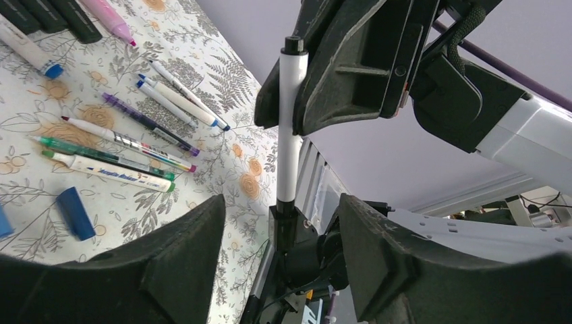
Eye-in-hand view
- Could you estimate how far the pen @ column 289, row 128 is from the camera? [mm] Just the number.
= 112
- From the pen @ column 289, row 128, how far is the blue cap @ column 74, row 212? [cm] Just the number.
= 20.2
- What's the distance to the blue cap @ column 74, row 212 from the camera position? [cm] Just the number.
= 21.9
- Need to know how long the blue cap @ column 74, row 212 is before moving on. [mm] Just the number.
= 41
